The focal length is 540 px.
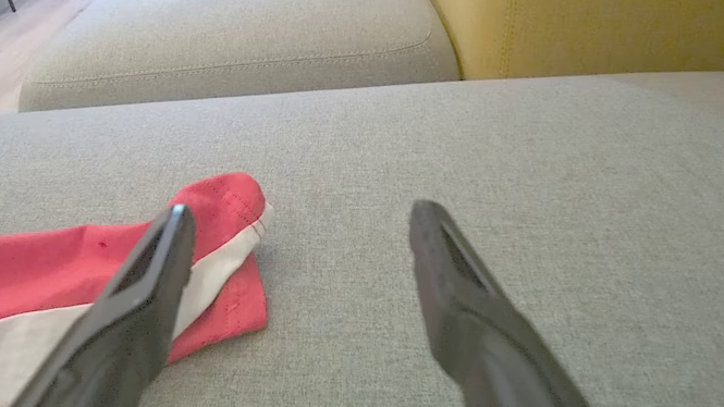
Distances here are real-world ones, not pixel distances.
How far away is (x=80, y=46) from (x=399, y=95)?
18.16 inches

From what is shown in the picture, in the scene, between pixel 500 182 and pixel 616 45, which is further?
pixel 616 45

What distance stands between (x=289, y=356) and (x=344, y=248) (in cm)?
6.8

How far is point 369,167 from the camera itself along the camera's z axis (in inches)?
13.26

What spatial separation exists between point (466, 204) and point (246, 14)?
0.48 metres

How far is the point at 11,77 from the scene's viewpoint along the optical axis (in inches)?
58.60

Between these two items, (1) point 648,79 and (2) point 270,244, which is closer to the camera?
(2) point 270,244

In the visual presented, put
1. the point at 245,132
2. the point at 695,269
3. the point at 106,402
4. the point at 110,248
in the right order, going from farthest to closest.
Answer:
the point at 245,132 > the point at 695,269 > the point at 110,248 > the point at 106,402

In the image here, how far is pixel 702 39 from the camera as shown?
57.4cm

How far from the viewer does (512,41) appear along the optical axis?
0.58 metres

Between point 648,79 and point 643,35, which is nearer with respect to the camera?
point 648,79

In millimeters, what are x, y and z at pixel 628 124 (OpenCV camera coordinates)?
(177, -53, 379)

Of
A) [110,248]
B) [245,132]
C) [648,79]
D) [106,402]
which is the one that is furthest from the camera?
[648,79]

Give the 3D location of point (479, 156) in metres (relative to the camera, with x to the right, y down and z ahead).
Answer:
(0.072, -0.030, 0.346)

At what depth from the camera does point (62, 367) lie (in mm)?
67

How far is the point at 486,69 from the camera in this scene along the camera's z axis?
2.046 feet

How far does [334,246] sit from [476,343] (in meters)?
0.20

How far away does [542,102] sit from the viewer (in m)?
0.41

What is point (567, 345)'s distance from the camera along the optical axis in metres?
0.24

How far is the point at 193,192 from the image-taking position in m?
0.26

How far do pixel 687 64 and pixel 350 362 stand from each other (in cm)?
54.1

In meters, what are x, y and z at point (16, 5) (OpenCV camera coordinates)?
(-1.501, -0.862, 2.119)

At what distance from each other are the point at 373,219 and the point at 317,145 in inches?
3.53
